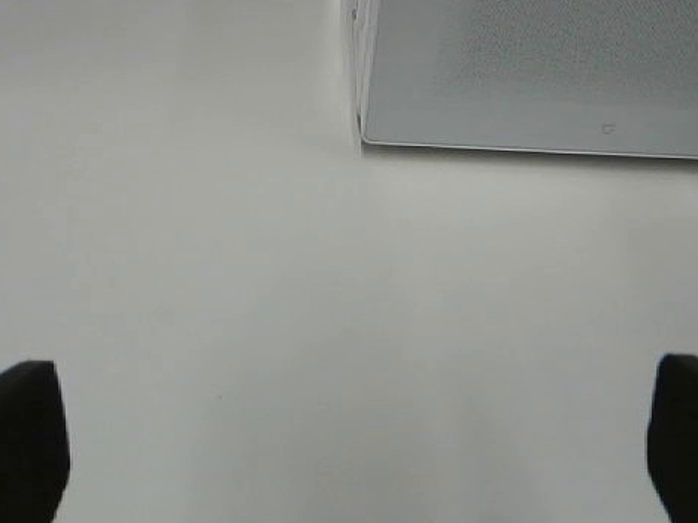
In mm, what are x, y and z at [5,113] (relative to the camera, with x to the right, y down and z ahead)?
(-241, -104, 519)

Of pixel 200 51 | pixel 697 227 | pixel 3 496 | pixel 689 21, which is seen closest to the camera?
pixel 3 496

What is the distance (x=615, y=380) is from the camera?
0.398m

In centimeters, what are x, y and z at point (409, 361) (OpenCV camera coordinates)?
(3.3, 5.4, 40.3)

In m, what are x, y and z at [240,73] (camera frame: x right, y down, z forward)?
(-0.083, -0.144, 0.559)

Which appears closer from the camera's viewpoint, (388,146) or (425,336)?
(425,336)

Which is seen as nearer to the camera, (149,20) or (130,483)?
(130,483)

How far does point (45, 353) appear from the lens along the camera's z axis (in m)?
0.398

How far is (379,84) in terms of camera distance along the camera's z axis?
44.1 centimetres

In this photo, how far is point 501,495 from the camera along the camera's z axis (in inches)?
14.10

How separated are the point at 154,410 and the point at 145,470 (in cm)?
3.1

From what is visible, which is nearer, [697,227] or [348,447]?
[348,447]

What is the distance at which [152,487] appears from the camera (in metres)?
0.355

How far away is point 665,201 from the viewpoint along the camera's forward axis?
484 mm

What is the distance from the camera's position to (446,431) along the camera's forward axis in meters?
0.378

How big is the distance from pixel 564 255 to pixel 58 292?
0.299 m

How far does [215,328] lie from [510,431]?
167mm

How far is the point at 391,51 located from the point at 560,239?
15.8cm

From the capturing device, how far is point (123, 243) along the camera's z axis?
1.474ft

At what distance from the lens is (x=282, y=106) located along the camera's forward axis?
53.7 centimetres

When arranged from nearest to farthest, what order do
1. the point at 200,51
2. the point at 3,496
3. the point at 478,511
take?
the point at 3,496, the point at 478,511, the point at 200,51

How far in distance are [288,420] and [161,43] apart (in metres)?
0.344

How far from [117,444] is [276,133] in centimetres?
24.2
